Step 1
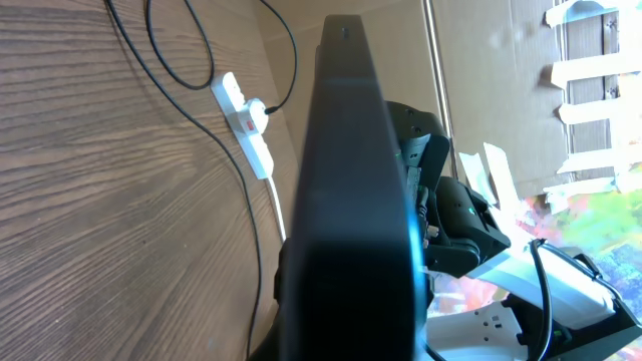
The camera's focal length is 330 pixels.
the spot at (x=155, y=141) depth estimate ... 0.364 metres
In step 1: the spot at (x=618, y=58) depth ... 0.789 metres
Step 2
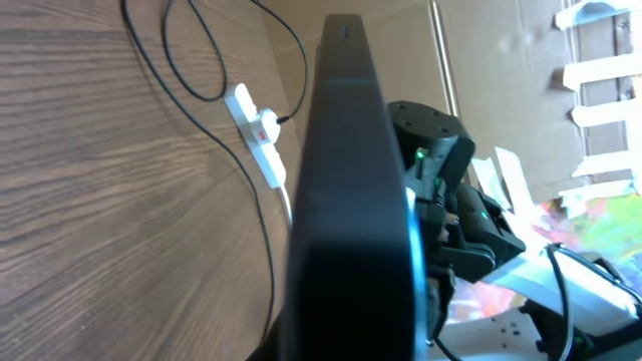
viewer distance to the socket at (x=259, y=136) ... 0.564 metres
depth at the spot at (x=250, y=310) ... 0.459 metres
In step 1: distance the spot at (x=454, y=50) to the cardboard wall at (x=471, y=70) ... 0.070 metres
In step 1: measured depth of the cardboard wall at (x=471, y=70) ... 0.840 metres
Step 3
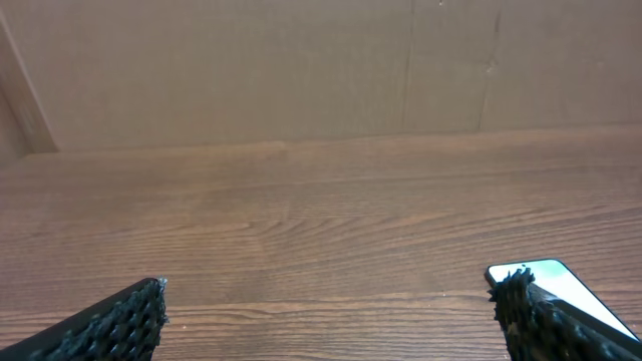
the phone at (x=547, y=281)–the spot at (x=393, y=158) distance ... 0.290 metres
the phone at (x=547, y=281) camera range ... 0.291 metres
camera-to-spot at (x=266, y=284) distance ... 0.315 metres
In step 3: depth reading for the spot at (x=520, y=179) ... 0.458 metres
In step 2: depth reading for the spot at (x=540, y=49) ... 0.803 metres
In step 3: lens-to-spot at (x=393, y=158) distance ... 0.536 metres
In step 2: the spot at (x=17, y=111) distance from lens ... 0.225 metres
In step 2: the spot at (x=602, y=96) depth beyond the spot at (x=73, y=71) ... 0.535 metres
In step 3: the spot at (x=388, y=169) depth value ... 0.506 metres
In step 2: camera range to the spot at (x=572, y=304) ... 0.320 metres
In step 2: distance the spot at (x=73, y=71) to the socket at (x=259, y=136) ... 0.307 metres
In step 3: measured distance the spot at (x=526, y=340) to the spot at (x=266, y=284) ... 0.268 metres
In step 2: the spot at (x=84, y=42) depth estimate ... 0.293 metres
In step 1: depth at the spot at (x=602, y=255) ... 0.932 metres
